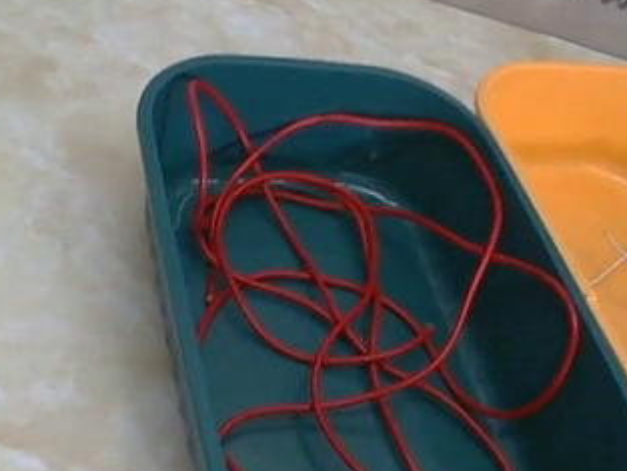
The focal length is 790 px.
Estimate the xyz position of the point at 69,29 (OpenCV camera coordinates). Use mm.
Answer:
(-135, -113, 443)

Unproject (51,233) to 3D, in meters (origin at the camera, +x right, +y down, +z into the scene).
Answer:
(-0.115, -0.001, 0.344)

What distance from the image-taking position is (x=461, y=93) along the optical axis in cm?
51.6

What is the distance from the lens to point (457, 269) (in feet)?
1.229

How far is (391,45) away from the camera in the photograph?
53.0cm

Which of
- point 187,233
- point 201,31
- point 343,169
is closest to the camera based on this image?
point 187,233

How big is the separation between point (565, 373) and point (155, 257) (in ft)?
0.560

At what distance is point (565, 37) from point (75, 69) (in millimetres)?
364

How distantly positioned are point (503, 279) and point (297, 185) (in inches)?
4.48

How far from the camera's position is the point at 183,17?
483mm

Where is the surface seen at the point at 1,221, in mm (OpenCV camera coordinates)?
(-136, -6, 340)

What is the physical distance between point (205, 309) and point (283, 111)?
0.343 ft

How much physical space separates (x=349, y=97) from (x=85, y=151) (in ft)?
0.425

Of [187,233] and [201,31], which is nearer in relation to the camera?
[187,233]

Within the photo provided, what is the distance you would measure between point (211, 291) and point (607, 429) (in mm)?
168

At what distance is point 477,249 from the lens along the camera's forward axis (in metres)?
0.345

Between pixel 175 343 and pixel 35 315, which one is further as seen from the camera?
pixel 35 315

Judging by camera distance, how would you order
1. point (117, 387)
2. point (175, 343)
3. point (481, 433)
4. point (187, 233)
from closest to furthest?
point (175, 343) → point (117, 387) → point (481, 433) → point (187, 233)

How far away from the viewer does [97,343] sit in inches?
12.28

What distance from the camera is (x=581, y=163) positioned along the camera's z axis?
0.482 m

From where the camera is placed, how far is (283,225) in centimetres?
37.8

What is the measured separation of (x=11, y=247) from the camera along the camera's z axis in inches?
13.07

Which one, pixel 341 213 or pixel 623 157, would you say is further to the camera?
pixel 623 157
